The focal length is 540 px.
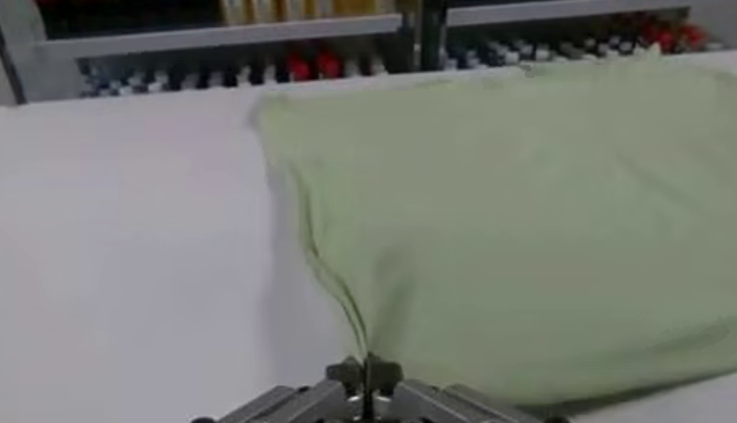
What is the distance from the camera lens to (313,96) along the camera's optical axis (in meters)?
0.624

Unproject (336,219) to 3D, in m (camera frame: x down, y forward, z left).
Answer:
(0.007, 0.410, 0.026)

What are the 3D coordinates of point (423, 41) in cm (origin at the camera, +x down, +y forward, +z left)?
(-40.1, 130.3, -12.7)

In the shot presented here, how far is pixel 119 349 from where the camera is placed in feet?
1.000

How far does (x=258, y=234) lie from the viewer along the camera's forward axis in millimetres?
405

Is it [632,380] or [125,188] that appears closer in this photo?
[632,380]

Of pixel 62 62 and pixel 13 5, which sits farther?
pixel 62 62

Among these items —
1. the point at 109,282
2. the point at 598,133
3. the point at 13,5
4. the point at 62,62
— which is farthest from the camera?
the point at 62,62

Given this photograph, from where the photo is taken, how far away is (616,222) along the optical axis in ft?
1.305

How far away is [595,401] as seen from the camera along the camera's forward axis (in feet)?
0.937

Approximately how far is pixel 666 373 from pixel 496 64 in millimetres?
1319

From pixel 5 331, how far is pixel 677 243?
45.5cm

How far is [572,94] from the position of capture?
593 millimetres

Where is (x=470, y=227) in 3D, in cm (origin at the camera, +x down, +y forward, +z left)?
(1.1, 36.7, -6.8)

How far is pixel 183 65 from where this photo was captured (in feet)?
4.989

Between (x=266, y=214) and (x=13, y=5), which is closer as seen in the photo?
(x=266, y=214)

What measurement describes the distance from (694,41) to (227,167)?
150.3 cm

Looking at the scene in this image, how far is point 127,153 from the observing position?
0.526 meters

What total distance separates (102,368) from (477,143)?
0.368m

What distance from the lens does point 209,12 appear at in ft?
4.260

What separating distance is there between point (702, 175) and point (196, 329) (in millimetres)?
423

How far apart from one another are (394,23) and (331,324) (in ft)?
3.796

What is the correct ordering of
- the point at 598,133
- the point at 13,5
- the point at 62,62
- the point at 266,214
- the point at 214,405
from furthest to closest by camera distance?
the point at 62,62 > the point at 13,5 > the point at 598,133 > the point at 266,214 > the point at 214,405
